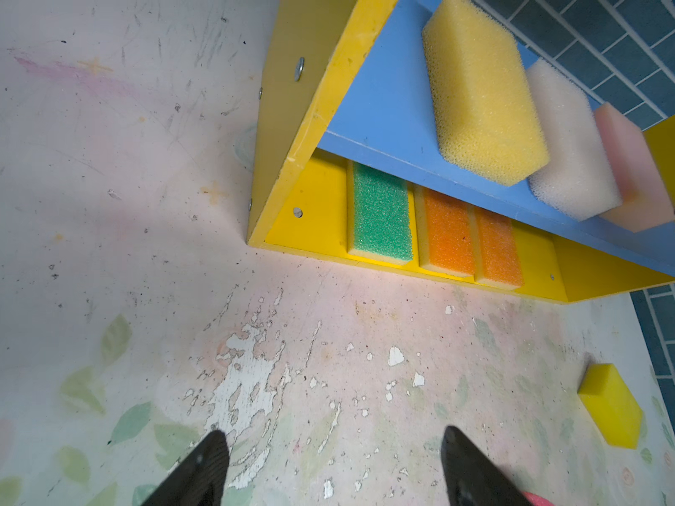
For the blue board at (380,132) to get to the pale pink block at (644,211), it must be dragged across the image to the right.
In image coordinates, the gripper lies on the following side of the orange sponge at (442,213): left.
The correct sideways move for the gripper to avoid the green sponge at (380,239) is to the left.
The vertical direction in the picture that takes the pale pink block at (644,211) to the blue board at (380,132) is up.
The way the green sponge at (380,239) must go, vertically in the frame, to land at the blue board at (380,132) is up.
